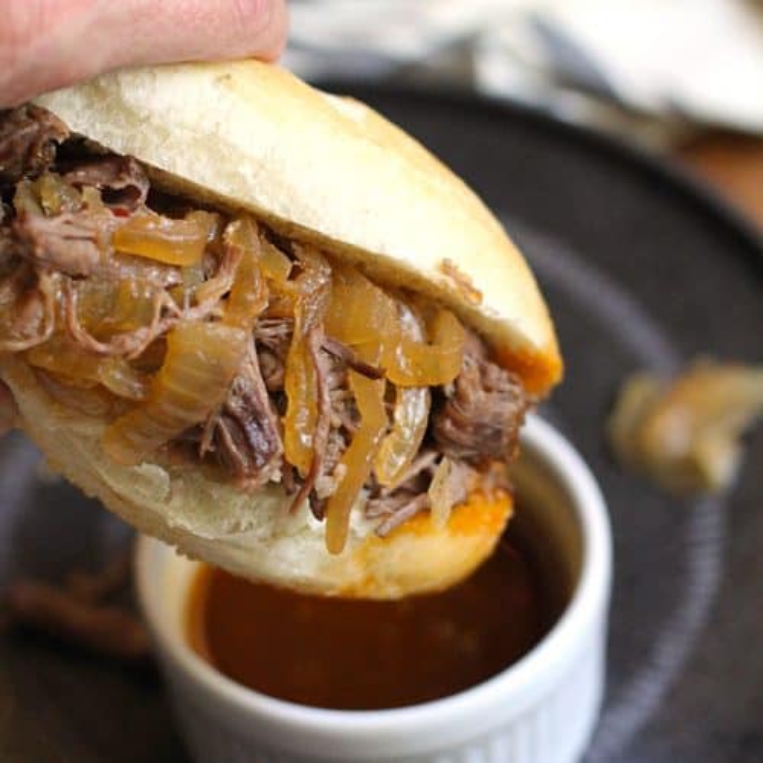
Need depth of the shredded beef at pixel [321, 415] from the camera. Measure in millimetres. 323
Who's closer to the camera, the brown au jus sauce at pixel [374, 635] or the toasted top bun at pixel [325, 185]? toasted top bun
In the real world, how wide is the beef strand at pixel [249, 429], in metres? 0.01
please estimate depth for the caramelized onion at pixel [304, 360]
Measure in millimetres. 323
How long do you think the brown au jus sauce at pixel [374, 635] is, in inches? 3
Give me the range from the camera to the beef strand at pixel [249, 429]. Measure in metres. 0.32
